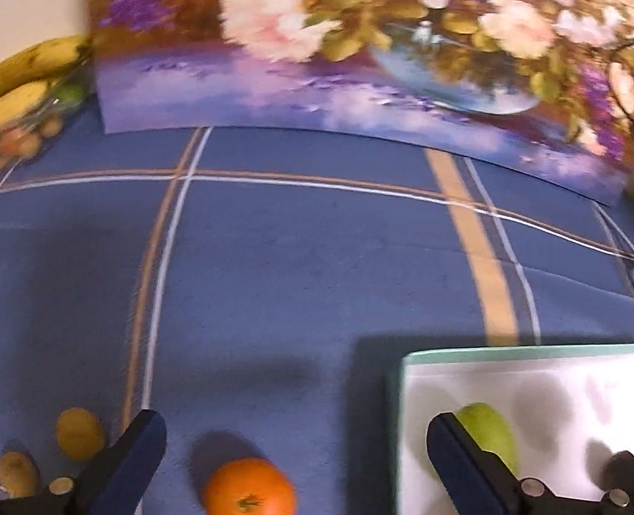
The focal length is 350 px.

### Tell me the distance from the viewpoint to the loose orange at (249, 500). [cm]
approximately 10.5 centimetres

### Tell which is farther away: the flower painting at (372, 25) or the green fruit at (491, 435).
the flower painting

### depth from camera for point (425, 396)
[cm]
approximately 16.6 centimetres

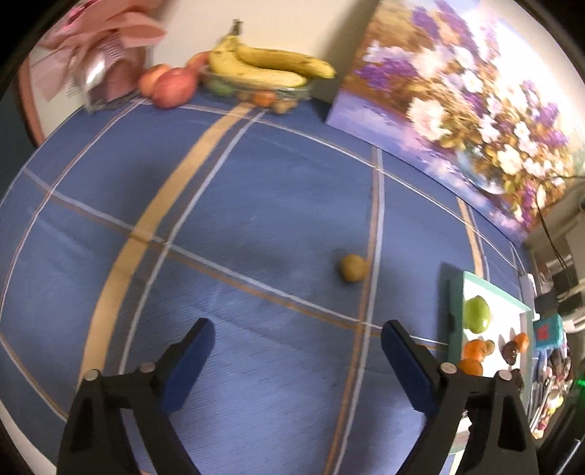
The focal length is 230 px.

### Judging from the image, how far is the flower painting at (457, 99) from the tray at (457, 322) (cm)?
approximately 33.9 centimetres

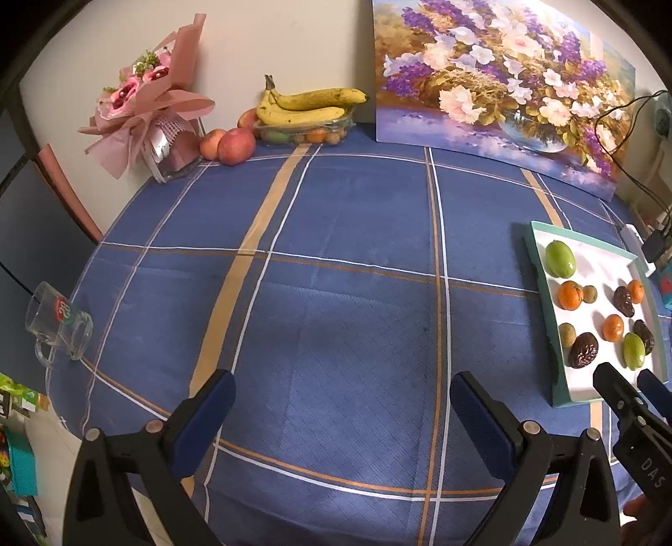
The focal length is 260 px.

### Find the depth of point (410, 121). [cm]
approximately 37.2 centimetres

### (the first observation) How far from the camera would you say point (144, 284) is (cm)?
approximately 18.1 centimetres

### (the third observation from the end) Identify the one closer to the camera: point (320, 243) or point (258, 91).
point (320, 243)

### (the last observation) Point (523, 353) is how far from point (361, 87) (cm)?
approximately 53.0 centimetres

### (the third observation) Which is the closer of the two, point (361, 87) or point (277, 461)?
point (277, 461)

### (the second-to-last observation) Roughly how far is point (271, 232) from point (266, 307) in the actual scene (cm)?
approximately 7.2 centimetres

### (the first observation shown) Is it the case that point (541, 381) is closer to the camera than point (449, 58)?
yes

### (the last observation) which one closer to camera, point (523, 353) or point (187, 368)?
point (523, 353)

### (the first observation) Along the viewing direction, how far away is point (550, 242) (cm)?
approximately 25.9 centimetres

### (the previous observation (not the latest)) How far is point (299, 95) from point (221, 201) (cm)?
approximately 23.0 centimetres

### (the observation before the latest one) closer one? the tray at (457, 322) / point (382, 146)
the tray at (457, 322)

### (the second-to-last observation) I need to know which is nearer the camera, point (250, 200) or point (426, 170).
point (250, 200)

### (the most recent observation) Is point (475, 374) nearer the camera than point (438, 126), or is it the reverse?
point (475, 374)

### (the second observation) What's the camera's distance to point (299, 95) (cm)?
approximately 29.3 centimetres

